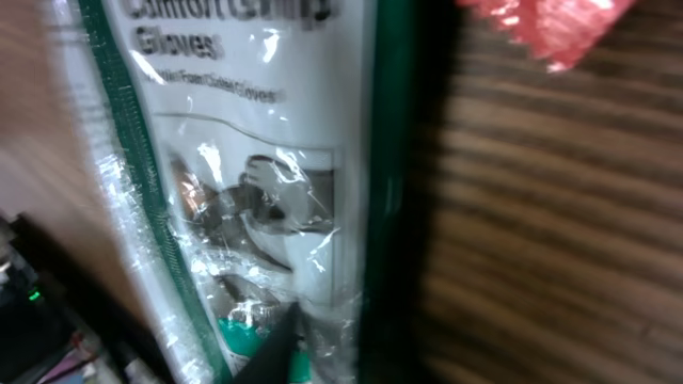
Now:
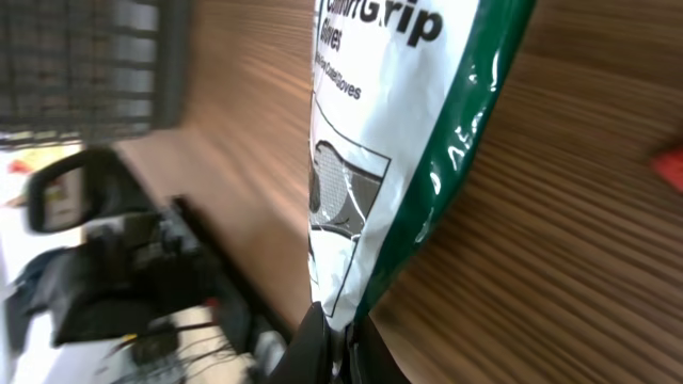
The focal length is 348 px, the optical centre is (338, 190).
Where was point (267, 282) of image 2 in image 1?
[121, 298]
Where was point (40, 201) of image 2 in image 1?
out of view
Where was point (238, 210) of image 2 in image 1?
[58, 221]
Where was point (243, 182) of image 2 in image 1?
[41, 186]
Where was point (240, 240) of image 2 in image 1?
[79, 256]
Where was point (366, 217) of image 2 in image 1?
moved
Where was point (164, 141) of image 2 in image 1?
out of view
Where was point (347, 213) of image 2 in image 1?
moved
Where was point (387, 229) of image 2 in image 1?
moved
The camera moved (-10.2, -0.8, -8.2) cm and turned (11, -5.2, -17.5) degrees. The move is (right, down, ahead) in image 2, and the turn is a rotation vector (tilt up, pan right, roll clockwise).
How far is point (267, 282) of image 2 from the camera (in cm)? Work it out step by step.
In image 1: (121, 298)
Lens distortion: small
With the camera's turn undone = (121, 298) rotated by (-11, 5.2, 17.5) degrees = (119, 299)
Disparity in x = 119 - 267 = -148 px
Pixels from centre = 119 - 338 = -219 px
Depth = (focal length × move right - pixels from centre × move ahead) / disparity = (348 × (-10.2) - (-219) × (-8.2)) / (-148) = (-3549.6 - 1795.8) / (-148) = -5345.4 / (-148) = 36.1 cm
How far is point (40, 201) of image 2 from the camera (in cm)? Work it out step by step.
In image 1: out of view, so can't triangulate
Depth ≈ 155.2 cm
